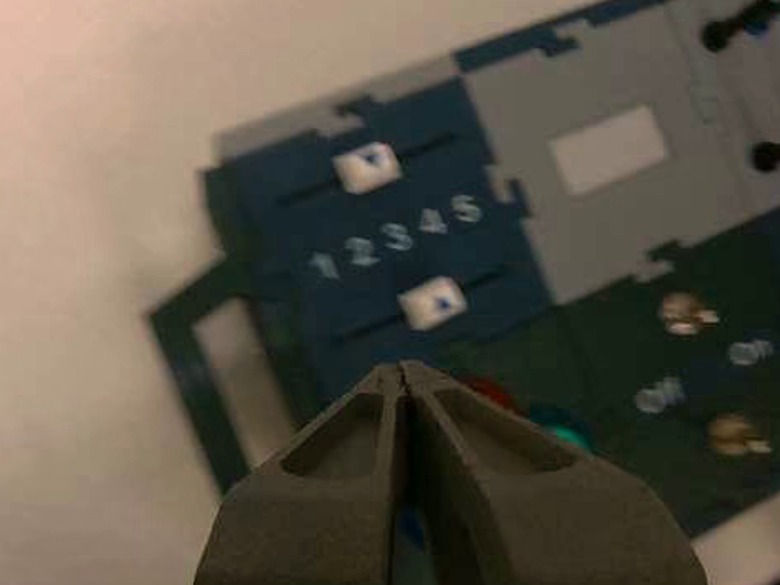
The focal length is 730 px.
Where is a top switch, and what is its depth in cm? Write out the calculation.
Position in the image: (369, 165)
Endpoints: (341, 178), (395, 156)
Size in pixels = sqrt((395 - 341)**2 + (178 - 156)**2) = 58 px
Physical size ~ 2.1 cm
Distance from the camera = focal length * physical size / size in pixels = 730 * 2.1 / 58 = 26.4 cm
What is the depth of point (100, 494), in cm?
29.9
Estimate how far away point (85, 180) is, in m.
0.323
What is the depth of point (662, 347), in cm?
29.3
